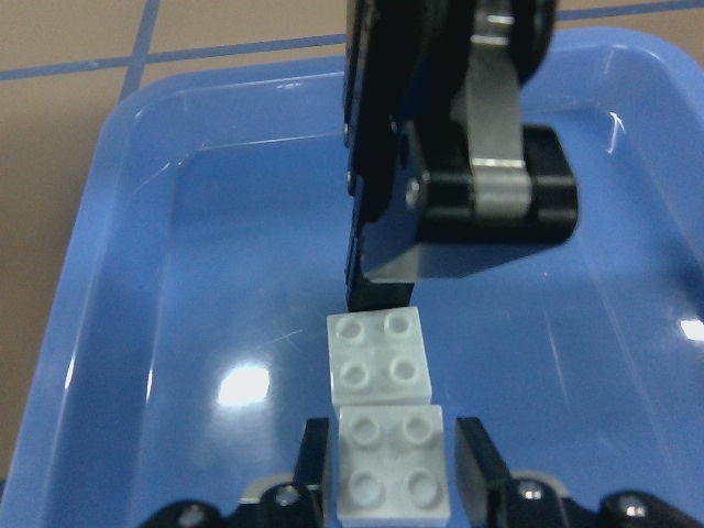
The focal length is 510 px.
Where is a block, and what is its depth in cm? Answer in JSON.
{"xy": [392, 444], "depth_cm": 15.1}
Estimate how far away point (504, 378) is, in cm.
18.2
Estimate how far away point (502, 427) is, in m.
0.173
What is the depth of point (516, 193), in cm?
8.0
